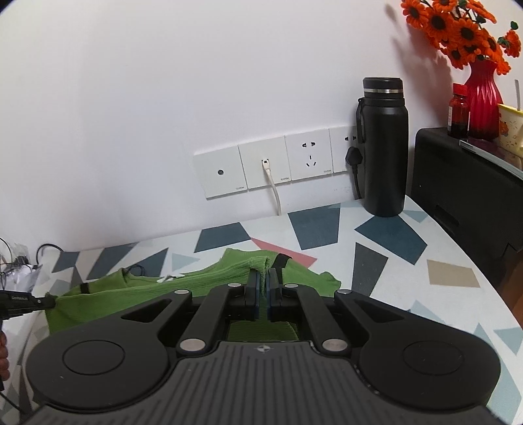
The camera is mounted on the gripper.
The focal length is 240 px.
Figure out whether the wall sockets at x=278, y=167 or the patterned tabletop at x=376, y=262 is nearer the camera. Depth-wise, of the patterned tabletop at x=376, y=262 and the wall sockets at x=278, y=167, the nearer is the patterned tabletop.
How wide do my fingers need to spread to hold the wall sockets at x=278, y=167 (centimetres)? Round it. In reality, the wall sockets at x=278, y=167 is 9 centimetres wide.
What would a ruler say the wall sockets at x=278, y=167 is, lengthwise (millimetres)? The real-world length of the wall sockets at x=278, y=167 comes to approximately 289 millimetres.
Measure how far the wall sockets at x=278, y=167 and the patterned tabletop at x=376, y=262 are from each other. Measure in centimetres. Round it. The wall sockets at x=278, y=167 and the patterned tabletop at x=376, y=262 are 24 centimetres apart.
